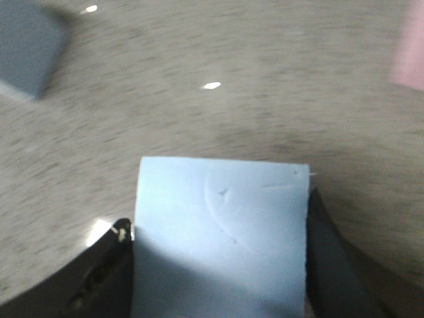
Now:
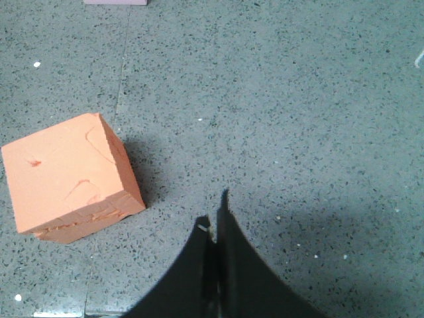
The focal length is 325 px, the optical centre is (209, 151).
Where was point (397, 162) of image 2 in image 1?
out of view
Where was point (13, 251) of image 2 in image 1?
out of view
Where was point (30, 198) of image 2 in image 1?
out of view
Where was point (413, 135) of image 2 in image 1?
out of view
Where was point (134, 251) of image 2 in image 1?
out of view
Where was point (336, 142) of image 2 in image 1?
out of view
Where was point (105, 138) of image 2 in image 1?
out of view
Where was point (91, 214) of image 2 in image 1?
out of view
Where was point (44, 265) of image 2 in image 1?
out of view
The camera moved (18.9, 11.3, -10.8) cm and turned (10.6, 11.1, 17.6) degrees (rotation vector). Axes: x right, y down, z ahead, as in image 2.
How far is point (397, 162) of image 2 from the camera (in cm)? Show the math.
Match in image 1: out of view, so can't triangulate
Estimated depth ≈ 25.5 cm
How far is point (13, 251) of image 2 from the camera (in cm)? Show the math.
Match in image 1: out of view, so can't triangulate
Estimated depth ≈ 24.2 cm
